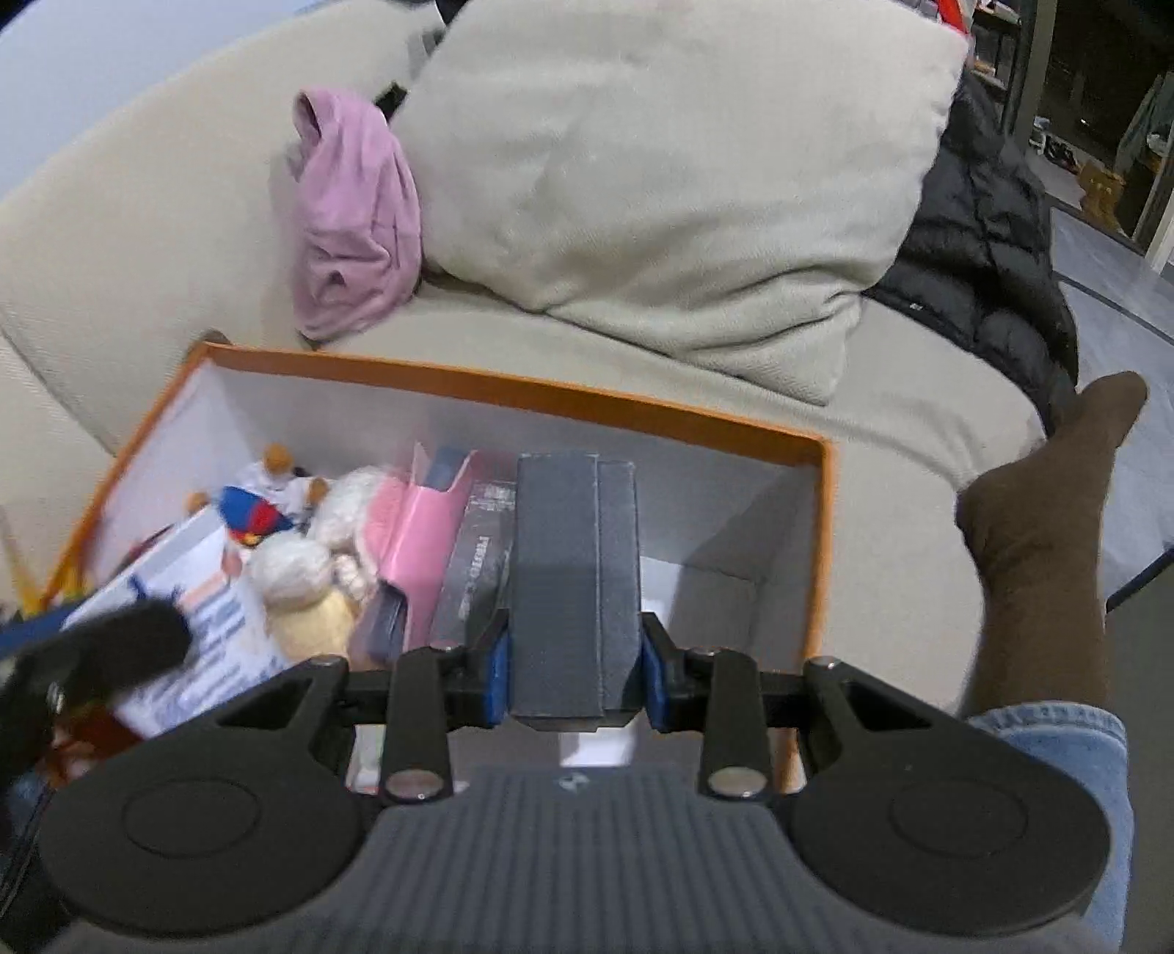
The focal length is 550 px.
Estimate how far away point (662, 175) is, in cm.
30.4
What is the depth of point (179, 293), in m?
0.32
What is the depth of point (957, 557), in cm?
27.0
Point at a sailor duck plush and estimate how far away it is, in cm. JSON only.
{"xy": [257, 507], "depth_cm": 24.9}
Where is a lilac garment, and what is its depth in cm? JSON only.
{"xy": [353, 213], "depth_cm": 34.3}
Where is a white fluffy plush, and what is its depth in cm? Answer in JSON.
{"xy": [323, 558], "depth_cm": 20.1}
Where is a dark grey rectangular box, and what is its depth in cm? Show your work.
Pixel: (566, 580)
Endpoints: (509, 591), (640, 591)
Span in the image = 640 - 509 = 131 px
Actual span: about 3.1 cm
Distance from the camera = focal length * actual span / span in the image = 550 * 3.1 / 131 = 13.0 cm
